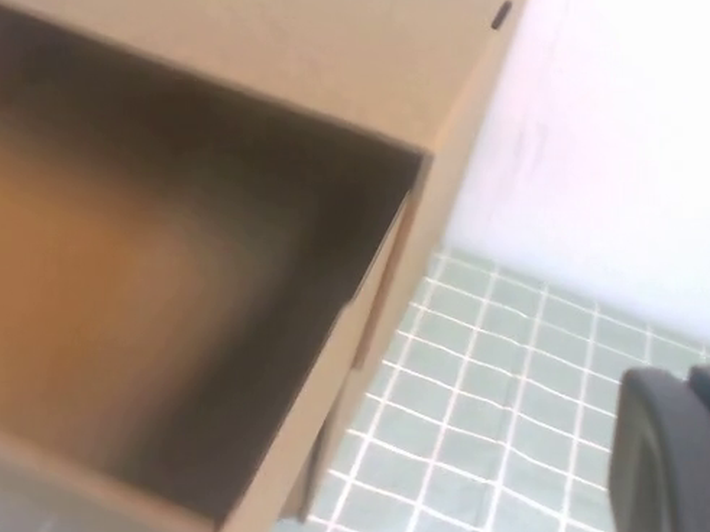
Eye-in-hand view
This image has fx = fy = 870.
Measured from the camera, the spot at column 498, row 138 sits behind the spot at column 188, row 435 by 313 mm.
The camera is separated from the spot at column 249, row 2 by 443 mm.
Between the spot at column 162, row 333 and the spot at column 560, row 311, the one closer to the camera is the spot at column 162, row 333.
Seen from the camera, the spot at column 480, row 409 lies further off than the spot at column 190, row 388 by about 224 mm.
